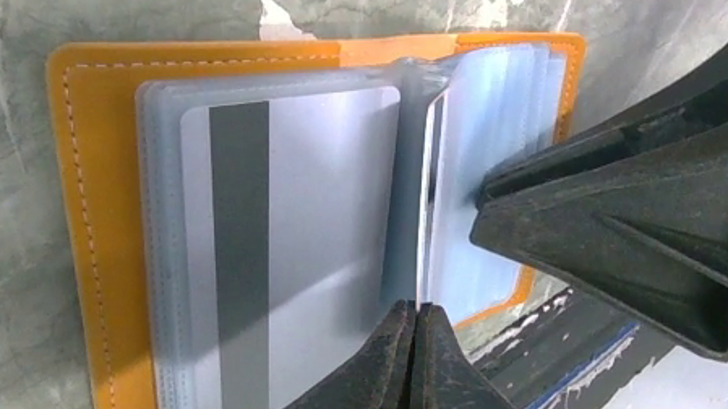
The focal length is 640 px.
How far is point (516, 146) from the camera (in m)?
0.204
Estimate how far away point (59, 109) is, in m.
0.111
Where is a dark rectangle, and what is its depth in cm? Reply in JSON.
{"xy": [237, 129], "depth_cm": 12.6}
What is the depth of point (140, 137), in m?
0.119
